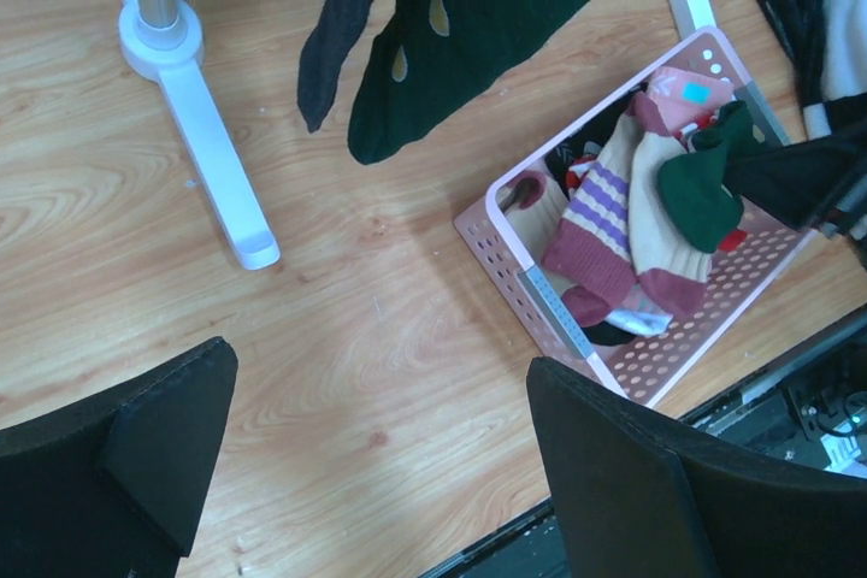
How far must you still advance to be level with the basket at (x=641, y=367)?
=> about 0.153 meters
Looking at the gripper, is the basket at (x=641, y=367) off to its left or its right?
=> right
